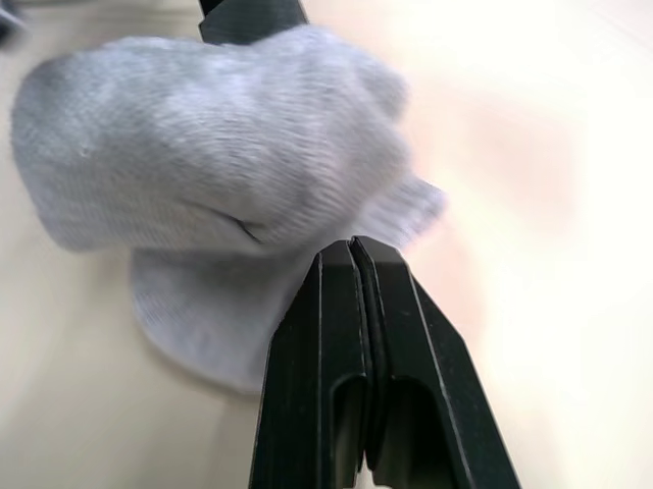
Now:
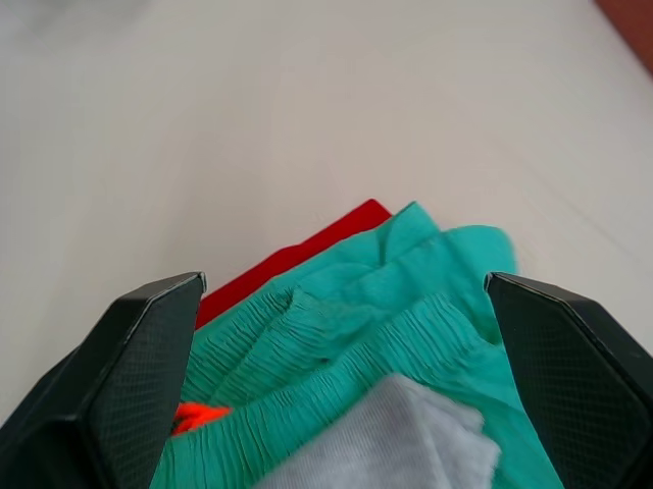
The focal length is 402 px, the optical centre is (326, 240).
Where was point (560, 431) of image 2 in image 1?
on the gripper
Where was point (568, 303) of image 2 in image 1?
on the gripper
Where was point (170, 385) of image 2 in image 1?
on the gripper
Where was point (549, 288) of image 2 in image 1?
on the gripper
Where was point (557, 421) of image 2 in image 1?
on the gripper
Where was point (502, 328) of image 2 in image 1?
on the gripper
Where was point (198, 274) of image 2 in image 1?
on the gripper
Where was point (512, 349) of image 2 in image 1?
on the gripper
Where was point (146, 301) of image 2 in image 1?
on the gripper
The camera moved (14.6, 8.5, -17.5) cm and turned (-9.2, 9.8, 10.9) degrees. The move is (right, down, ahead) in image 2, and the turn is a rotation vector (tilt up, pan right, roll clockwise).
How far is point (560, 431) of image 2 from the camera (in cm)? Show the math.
Same point in image 1: it moves with the camera, so can't triangulate
Depth ≈ 7.1 cm
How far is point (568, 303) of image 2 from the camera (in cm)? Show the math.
Same point in image 1: it moves with the camera, so can't triangulate
Depth ≈ 7.1 cm
